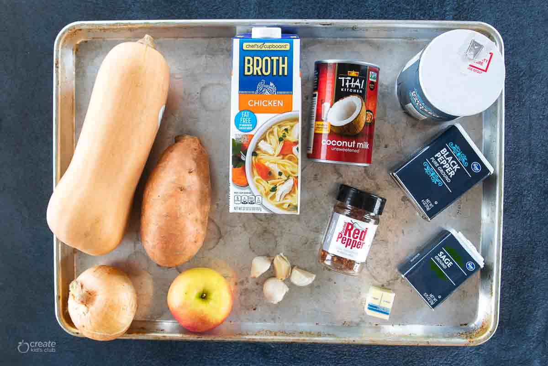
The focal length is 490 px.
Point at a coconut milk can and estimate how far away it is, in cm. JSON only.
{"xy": [343, 111], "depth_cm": 49.5}
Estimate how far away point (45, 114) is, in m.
0.612
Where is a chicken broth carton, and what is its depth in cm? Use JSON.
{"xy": [265, 123], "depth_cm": 48.6}
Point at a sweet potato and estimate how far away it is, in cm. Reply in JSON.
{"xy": [177, 203], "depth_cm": 48.7}
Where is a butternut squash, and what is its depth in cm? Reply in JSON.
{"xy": [110, 148], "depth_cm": 47.9}
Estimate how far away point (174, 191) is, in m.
0.488
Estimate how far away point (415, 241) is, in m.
0.547
